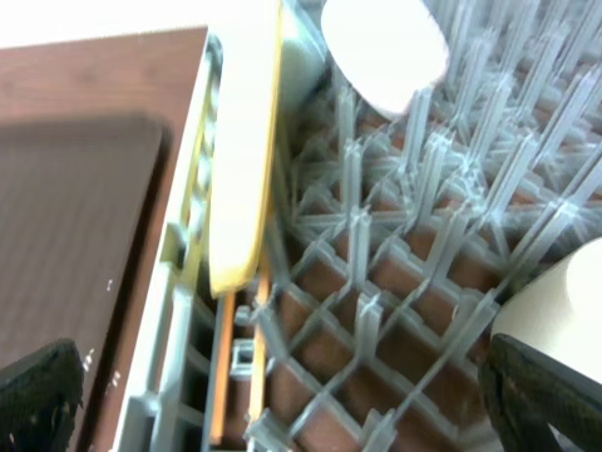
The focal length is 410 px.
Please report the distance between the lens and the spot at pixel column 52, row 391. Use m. 0.081
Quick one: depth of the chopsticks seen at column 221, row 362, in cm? 26.1
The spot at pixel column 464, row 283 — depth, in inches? 11.6
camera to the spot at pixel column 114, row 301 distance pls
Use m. 0.310
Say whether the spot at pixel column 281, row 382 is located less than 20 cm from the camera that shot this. No
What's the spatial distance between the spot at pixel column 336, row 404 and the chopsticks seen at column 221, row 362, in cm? 7.7
